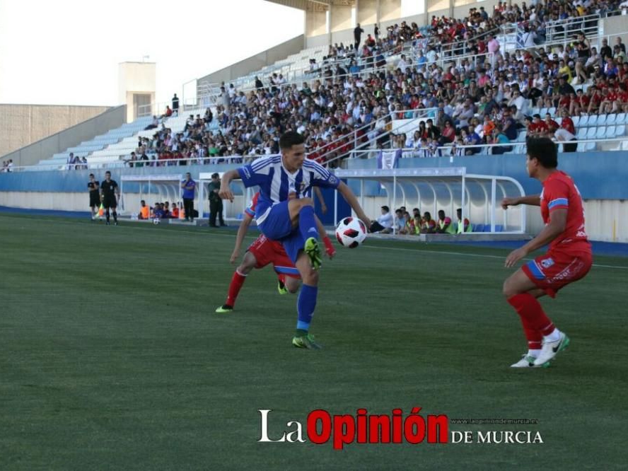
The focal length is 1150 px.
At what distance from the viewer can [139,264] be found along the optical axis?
19.4 metres

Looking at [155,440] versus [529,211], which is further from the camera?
[529,211]

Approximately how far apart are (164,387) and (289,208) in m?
3.02

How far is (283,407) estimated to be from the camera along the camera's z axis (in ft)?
22.5

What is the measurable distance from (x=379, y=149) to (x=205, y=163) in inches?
533

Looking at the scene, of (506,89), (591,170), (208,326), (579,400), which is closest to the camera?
(579,400)

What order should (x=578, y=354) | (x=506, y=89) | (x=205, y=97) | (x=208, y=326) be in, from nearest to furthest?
(x=578, y=354)
(x=208, y=326)
(x=506, y=89)
(x=205, y=97)

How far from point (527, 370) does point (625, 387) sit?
0.85m

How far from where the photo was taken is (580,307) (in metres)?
13.0

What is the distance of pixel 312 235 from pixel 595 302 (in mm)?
5185

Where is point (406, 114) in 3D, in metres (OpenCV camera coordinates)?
(3.05, -3.98, 37.84)

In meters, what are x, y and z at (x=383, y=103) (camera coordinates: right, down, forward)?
(2.41, -4.56, 39.65)

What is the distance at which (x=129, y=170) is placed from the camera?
52.9 meters

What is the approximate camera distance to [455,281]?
16.5 metres

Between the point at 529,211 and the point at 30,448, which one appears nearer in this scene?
the point at 30,448

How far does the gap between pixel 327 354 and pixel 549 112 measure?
23.1 metres

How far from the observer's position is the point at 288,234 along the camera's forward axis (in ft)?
33.6

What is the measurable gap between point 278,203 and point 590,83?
877 inches

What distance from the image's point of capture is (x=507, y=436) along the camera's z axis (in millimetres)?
6103

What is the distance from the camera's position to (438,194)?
32773 millimetres

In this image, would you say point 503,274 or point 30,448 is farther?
point 503,274

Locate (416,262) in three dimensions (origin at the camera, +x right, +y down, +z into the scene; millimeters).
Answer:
(1856, 495, 20824)

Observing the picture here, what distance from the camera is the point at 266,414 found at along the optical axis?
663cm
